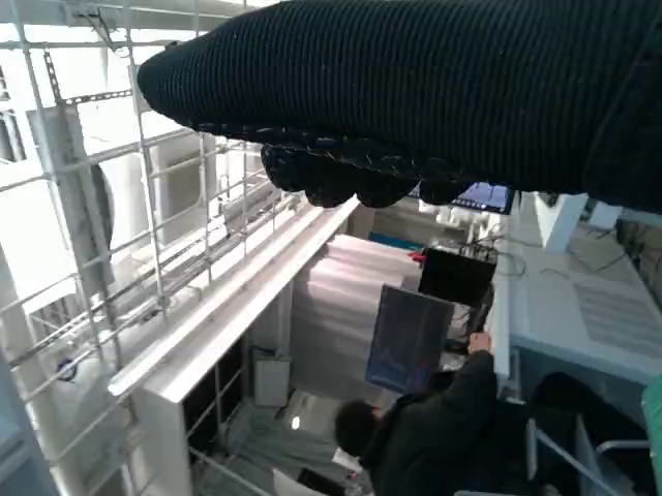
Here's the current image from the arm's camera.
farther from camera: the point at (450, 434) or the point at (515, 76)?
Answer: the point at (450, 434)
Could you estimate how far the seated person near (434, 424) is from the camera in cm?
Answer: 108.9 centimetres
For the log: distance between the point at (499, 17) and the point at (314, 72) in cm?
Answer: 2.8 centimetres
